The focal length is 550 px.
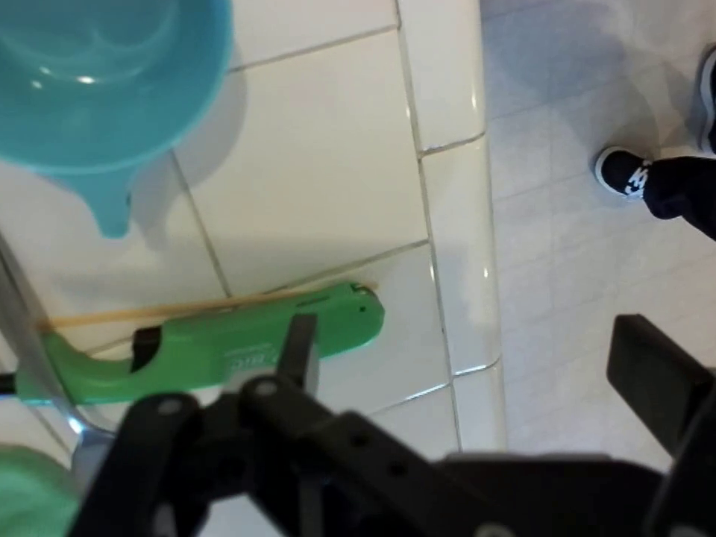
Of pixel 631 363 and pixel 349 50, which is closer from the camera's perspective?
pixel 631 363

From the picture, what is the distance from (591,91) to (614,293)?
71.2cm

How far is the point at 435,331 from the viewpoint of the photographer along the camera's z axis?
33.1 cm

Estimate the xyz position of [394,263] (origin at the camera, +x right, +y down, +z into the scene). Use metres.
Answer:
(0.020, -0.003, 0.299)

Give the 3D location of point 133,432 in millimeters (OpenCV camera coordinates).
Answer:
(-41, 30, 100)

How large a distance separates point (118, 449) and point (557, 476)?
0.075m

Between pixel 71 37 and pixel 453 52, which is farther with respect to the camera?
pixel 453 52

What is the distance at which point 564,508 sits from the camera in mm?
84

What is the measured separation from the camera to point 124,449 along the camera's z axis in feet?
0.313

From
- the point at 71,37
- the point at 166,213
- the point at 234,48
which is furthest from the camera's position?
the point at 166,213

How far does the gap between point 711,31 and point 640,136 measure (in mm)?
299

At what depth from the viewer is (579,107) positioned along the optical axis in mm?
1412

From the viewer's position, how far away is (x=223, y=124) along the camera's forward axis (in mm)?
238

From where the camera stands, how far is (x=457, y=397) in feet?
1.198

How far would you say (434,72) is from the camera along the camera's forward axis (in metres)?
0.254

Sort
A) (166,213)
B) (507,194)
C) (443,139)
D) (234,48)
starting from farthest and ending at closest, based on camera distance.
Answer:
1. (507,194)
2. (443,139)
3. (166,213)
4. (234,48)

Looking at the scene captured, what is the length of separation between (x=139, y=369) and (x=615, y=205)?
1.618 meters

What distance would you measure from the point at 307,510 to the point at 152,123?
14.1 cm

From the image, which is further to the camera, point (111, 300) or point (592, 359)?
point (592, 359)

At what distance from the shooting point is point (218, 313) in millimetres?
279

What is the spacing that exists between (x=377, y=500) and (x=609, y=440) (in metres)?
2.451

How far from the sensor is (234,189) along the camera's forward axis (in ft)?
0.830

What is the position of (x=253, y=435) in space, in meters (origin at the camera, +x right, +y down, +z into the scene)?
(-0.021, 0.034, 0.111)
